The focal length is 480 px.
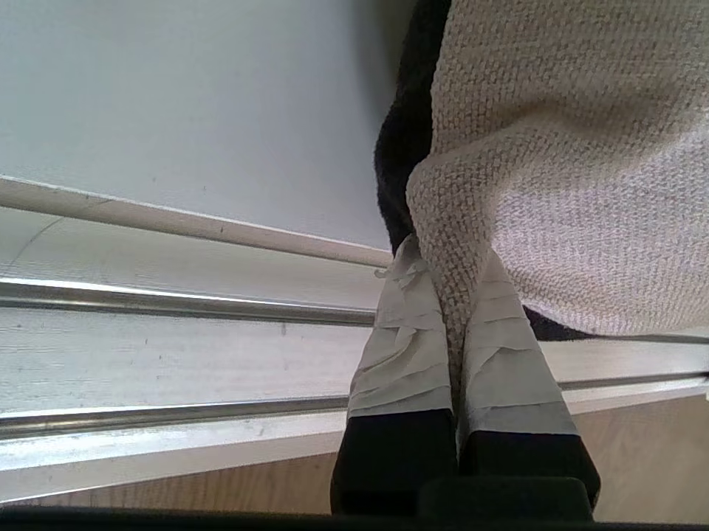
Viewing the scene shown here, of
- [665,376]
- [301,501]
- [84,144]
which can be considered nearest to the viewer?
[84,144]

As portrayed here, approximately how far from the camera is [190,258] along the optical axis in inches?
6.64

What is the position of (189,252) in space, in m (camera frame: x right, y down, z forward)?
(-0.055, -0.004, 0.168)

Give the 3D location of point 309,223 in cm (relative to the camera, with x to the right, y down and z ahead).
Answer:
(-1.7, -1.6, 18.7)

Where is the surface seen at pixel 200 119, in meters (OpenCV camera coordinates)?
(-0.046, -0.044, 0.150)

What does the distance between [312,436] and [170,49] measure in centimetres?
16.5

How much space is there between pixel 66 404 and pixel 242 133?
0.345ft

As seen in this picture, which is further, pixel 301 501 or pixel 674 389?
pixel 674 389

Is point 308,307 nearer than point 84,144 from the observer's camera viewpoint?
No

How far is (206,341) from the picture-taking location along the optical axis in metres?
0.182

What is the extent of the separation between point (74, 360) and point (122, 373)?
0.016 metres

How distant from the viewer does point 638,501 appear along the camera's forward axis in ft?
2.472

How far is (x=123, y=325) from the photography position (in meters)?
0.164

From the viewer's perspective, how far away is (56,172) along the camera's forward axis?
13.8cm

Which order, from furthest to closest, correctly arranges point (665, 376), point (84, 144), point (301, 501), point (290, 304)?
point (665, 376) → point (301, 501) → point (290, 304) → point (84, 144)

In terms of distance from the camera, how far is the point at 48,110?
0.430 feet

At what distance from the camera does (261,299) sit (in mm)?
189

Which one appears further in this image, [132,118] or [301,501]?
[301,501]

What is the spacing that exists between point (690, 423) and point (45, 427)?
3.054 feet

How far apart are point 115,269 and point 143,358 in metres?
0.034

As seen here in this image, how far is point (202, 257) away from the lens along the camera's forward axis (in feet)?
0.560

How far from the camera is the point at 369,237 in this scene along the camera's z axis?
0.204 m
